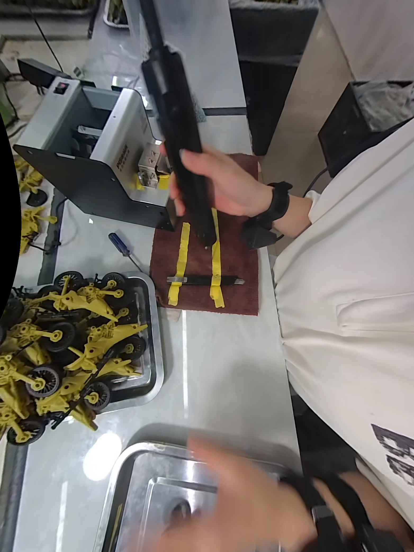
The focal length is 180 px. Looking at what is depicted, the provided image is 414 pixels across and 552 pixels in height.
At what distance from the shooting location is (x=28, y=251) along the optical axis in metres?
0.334

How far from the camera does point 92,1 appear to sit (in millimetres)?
491

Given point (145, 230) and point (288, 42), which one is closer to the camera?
point (145, 230)

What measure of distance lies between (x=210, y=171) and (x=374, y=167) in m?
0.188

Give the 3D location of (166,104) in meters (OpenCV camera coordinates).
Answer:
(-0.035, -0.149, 0.154)

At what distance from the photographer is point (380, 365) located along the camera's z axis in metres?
0.142

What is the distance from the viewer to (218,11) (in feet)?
1.681

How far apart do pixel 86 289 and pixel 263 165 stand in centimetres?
168.5

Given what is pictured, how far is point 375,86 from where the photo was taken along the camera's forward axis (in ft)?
3.762

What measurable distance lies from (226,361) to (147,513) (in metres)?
0.225

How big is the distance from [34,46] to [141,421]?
938 mm

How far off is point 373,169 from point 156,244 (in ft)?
1.054

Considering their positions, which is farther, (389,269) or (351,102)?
(351,102)

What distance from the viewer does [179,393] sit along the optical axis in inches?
11.30

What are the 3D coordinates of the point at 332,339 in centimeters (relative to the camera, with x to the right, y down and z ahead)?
(12.9, 6.5, 18.2)

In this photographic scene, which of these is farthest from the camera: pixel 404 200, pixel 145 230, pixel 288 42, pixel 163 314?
pixel 288 42

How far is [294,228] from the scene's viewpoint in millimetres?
300

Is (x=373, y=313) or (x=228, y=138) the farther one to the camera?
(x=228, y=138)

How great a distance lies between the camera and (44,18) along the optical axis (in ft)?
1.542

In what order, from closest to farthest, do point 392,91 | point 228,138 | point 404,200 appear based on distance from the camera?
point 404,200 < point 228,138 < point 392,91

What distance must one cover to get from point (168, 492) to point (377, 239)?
1.352 feet

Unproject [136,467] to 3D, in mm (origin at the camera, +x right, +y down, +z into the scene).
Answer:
(-103, 279, 259)

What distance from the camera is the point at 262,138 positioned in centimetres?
121.7
